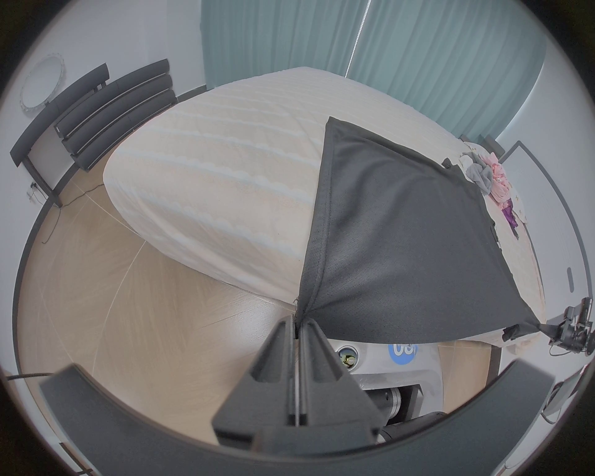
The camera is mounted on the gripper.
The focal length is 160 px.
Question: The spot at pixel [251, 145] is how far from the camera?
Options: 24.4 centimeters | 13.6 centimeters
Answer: 24.4 centimeters

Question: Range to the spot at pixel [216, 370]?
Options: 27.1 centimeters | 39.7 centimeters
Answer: 39.7 centimeters

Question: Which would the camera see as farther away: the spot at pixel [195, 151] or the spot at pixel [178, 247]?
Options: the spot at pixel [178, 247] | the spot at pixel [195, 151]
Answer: the spot at pixel [178, 247]

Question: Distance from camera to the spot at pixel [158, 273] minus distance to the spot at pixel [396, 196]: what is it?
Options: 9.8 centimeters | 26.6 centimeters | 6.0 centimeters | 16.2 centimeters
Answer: 26.6 centimeters

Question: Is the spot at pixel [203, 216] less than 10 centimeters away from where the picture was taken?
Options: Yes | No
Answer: No

